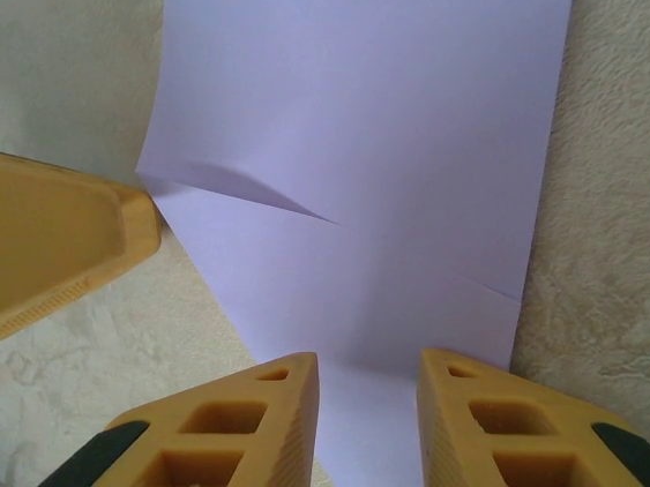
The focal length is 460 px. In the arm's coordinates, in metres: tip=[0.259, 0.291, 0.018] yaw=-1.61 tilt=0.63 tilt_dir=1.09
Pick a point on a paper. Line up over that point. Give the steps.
Paper: at (342, 163)
Where the gripper would land: (385, 357)
Error right in the image ≈ -0.010 m
Error up in the image ≈ 0.043 m
Image right, in the arm's axes = (cos(yaw), sin(yaw)) = (cos(-1.61), sin(-1.61)) = (-0.039, -0.999)
Image up, in the arm's axes = (-sin(yaw), cos(yaw)) = (0.999, -0.039)
Move = error right × image right + error up × image up = -0.010 × (-0.039, -0.999) + 0.043 × (0.999, -0.039) = (0.043, 0.008) m
Target = tip + move = (0.259, 0.291) + (0.043, 0.008) = (0.302, 0.299) m
Length of the move = √(0.043² + 0.008²) = 0.044 m
Lined up before the move (within 0.02 m)? 0.044 ≥ 0.02, so no
